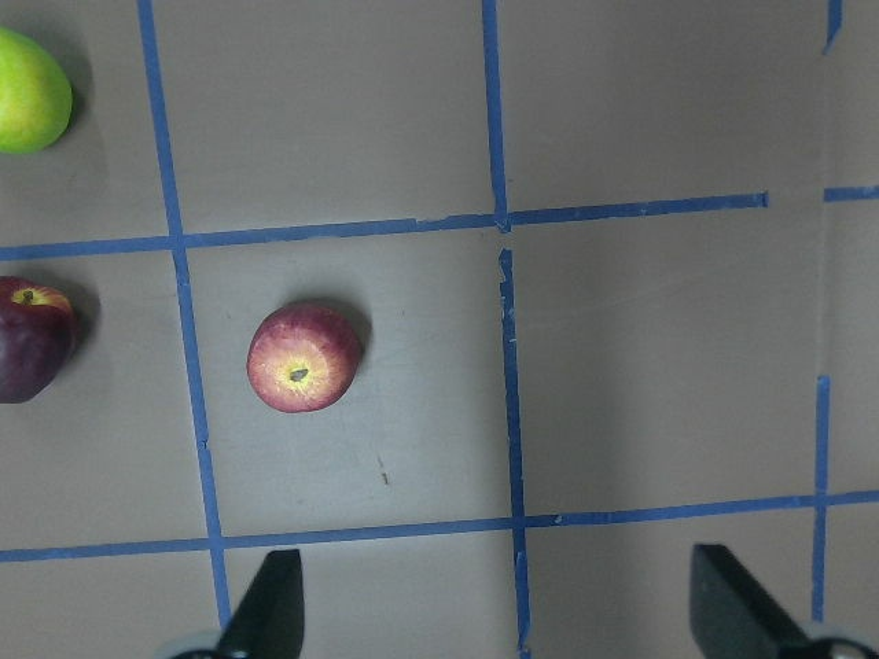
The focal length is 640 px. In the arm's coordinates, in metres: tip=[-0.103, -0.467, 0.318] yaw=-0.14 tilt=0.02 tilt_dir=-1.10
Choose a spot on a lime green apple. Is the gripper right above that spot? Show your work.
Lime green apple: at (28, 91)
Going straight down, the gripper lands at: (457, 352)
Error right in the picture ≈ -0.270 m
Error up in the picture ≈ 0.183 m
Picture right, in the arm's axes = (cos(yaw), sin(yaw)) = (cos(-0.14), sin(-0.14)) = (0.990, -0.140)
Picture up, in the arm's axes = (-sin(yaw), cos(yaw)) = (0.140, 0.990)
Move = error right * picture right + error up * picture up = -0.270 * (0.990, -0.140) + 0.183 * (0.140, 0.990) = (-0.242, 0.219) m
Goal = tip + move = (-0.103, -0.467) + (-0.242, 0.219) = (-0.345, -0.248) m
Length of the move = sqrt((-0.242)^2 + 0.219^2) = 0.326 m
Lined up (within 0.02 m)? 0.326 >= 0.02, so no
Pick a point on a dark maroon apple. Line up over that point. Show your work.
Dark maroon apple: at (30, 339)
Going straight down, the gripper lands at: (457, 352)
Error right in the picture ≈ -0.284 m
Error up in the picture ≈ 0.025 m
Picture right, in the arm's axes = (cos(yaw), sin(yaw)) = (cos(-0.14), sin(-0.14)) = (0.990, -0.140)
Picture up, in the arm's axes = (-sin(yaw), cos(yaw)) = (0.140, 0.990)
Move = error right * picture right + error up * picture up = -0.284 * (0.990, -0.140) + 0.025 * (0.140, 0.990) = (-0.278, 0.065) m
Goal = tip + move = (-0.103, -0.467) + (-0.278, 0.065) = (-0.381, -0.402) m
Length of the move = sqrt((-0.278)^2 + 0.065^2) = 0.285 m
Lined up before moving (within 0.02 m)? 0.285 >= 0.02, so no
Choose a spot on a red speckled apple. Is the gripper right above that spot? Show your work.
Red speckled apple: at (305, 357)
Going straight down, the gripper lands at: (457, 352)
Error right in the picture ≈ -0.101 m
Error up in the picture ≈ 0.009 m
Picture right, in the arm's axes = (cos(yaw), sin(yaw)) = (cos(-0.14), sin(-0.14)) = (0.990, -0.140)
Picture up, in the arm's axes = (-sin(yaw), cos(yaw)) = (0.140, 0.990)
Move = error right * picture right + error up * picture up = -0.101 * (0.990, -0.140) + 0.009 * (0.140, 0.990) = (-0.099, 0.023) m
Goal = tip + move = (-0.103, -0.467) + (-0.099, 0.023) = (-0.202, -0.444) m
Length of the move = sqrt((-0.099)^2 + 0.023^2) = 0.102 m
Lined up (within 0.02 m)? 0.102 >= 0.02, so no
